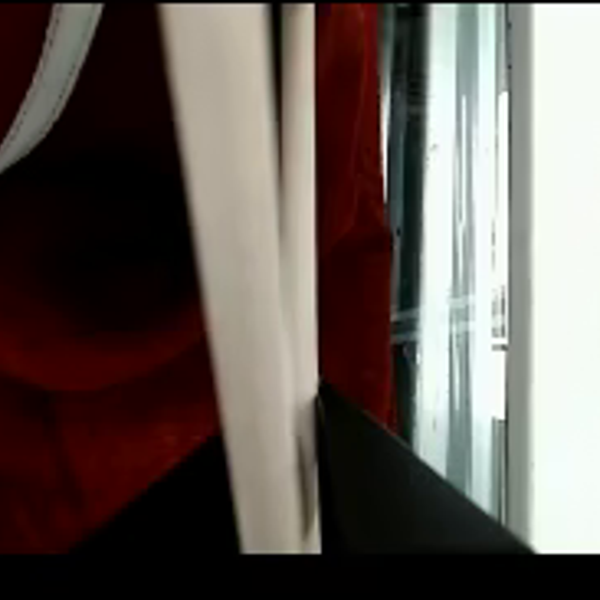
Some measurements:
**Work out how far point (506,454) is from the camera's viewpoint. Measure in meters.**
About 0.29m.

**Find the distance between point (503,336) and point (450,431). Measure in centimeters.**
It comes to 4cm.

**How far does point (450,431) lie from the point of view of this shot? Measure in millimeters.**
About 286mm.

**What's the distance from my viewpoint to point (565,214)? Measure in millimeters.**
I'd estimate 310mm.

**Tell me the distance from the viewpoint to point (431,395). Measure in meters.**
0.29m, roughly.

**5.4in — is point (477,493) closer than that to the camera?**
no

